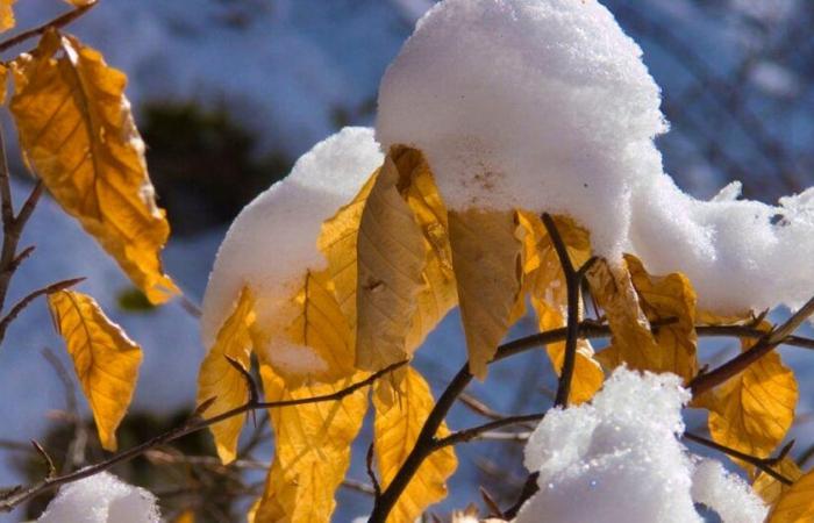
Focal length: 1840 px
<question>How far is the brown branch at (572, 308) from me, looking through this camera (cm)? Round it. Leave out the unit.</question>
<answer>49</answer>
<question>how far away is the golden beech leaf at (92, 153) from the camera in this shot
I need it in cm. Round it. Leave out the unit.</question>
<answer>45</answer>
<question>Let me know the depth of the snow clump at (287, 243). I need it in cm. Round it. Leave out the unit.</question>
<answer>58</answer>
